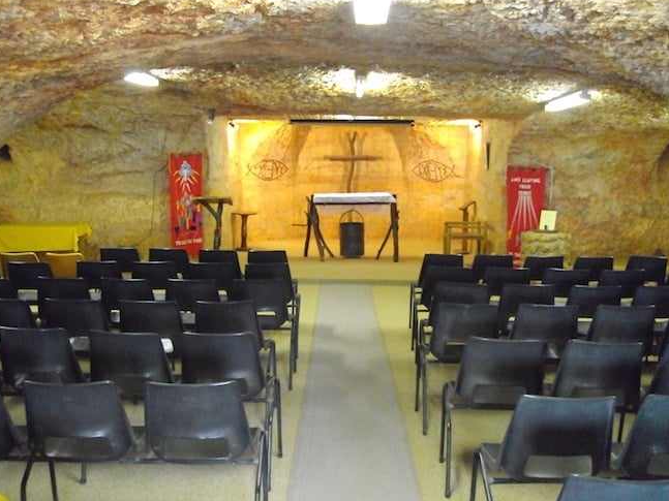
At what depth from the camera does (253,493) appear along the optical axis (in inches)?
122

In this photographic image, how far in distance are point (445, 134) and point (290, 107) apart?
16.2ft

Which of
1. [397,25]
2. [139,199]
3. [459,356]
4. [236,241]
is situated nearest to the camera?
[459,356]

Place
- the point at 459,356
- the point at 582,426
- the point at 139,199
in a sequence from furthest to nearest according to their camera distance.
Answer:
the point at 139,199 → the point at 459,356 → the point at 582,426

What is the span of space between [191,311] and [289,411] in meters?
1.24

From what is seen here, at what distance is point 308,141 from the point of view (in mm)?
13246

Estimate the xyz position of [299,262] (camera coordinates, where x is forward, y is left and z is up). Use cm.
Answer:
(991, 57, -20)

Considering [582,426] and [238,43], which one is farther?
[238,43]

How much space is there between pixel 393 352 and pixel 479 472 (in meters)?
2.07

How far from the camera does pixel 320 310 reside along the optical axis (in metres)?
6.78

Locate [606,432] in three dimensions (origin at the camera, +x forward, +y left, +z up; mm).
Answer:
(2372, -1082, -724)

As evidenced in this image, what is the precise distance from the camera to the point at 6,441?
8.55ft

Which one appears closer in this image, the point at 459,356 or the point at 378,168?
the point at 459,356

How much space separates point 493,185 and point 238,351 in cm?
813

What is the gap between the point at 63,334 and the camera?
321 cm

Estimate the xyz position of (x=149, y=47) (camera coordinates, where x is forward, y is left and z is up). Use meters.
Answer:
(4.65, 1.41, 1.55)

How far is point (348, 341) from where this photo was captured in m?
5.59

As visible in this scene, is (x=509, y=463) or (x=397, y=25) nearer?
(x=509, y=463)

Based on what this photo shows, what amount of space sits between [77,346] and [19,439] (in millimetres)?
1450

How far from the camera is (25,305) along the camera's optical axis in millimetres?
3940

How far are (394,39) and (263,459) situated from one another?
3.61 m

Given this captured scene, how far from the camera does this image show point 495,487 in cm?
315

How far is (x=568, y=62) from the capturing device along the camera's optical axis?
5.19 metres
